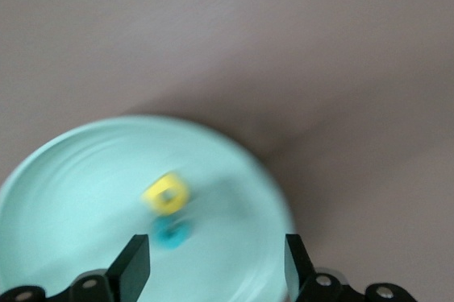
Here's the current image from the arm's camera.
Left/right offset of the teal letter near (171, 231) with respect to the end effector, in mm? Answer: 36 mm to the left
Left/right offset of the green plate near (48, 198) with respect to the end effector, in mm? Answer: 115 mm to the left
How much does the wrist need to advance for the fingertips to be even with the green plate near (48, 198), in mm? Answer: 44 mm
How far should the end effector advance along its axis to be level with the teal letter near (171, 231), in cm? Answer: 6 cm
